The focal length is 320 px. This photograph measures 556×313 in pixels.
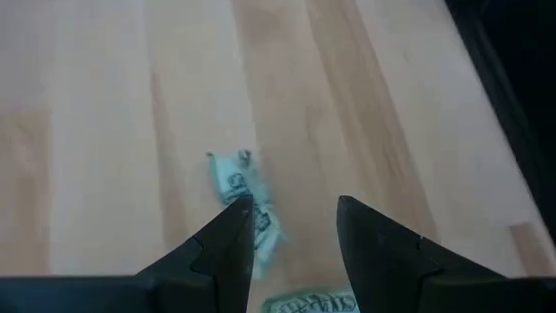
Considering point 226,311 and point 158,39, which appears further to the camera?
point 158,39

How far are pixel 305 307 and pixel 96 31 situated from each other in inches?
6.35

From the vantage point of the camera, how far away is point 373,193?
0.160 m

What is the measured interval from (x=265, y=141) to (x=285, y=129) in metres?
0.012

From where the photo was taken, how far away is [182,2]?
0.171 m

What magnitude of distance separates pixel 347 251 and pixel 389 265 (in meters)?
0.026

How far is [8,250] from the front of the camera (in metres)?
0.121

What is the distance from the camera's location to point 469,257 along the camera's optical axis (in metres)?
0.159

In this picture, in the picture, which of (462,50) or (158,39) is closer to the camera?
(158,39)

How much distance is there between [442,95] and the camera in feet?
0.615

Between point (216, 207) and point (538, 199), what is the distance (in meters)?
0.172

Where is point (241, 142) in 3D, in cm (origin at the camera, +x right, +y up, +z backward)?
(-1.7, 0.7, -15.4)

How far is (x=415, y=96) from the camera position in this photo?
0.600ft

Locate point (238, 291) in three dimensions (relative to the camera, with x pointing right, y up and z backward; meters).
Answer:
(-0.009, -0.032, -0.077)

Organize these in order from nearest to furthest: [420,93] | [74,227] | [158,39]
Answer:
[74,227], [158,39], [420,93]

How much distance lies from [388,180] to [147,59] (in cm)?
13.4

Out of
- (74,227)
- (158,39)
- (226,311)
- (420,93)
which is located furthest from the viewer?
(420,93)

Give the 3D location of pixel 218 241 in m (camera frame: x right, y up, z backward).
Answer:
(-0.013, -0.019, -0.072)

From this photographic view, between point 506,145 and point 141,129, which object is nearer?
point 141,129

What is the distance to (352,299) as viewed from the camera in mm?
138

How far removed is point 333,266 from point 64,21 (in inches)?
6.85

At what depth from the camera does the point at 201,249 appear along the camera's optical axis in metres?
0.068

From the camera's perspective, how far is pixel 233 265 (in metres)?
0.070
